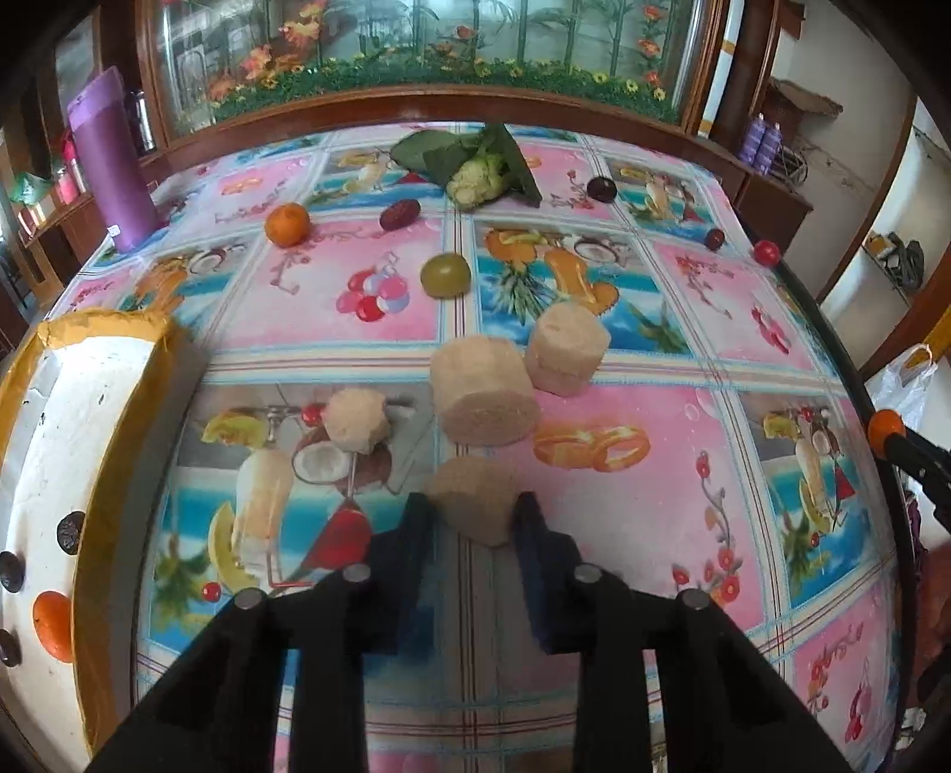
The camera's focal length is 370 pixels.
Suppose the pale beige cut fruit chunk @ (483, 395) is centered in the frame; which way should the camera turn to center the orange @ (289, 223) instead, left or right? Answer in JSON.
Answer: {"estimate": "left"}
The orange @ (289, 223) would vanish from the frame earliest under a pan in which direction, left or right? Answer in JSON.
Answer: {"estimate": "right"}
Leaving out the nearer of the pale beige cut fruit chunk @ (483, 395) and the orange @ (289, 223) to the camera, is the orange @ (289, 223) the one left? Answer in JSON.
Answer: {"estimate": "yes"}
